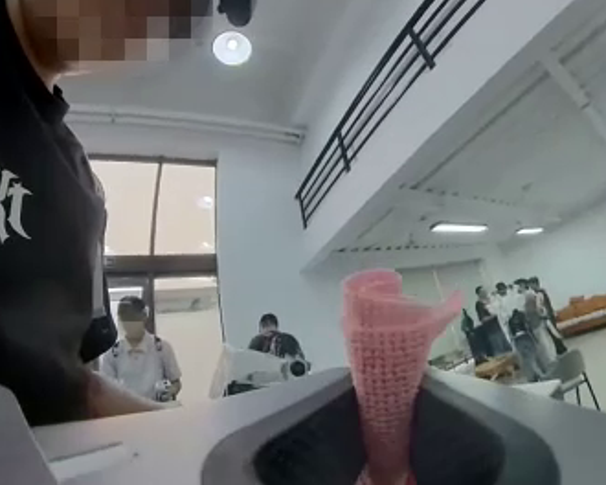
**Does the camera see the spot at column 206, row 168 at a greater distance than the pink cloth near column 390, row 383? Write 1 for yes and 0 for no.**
1

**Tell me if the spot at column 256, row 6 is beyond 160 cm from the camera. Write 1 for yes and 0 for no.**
1

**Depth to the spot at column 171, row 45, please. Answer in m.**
3.408 m

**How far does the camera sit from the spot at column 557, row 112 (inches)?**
69.7 in

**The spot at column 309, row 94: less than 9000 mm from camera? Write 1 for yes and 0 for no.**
1

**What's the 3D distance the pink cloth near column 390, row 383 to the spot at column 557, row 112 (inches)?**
124.8 in

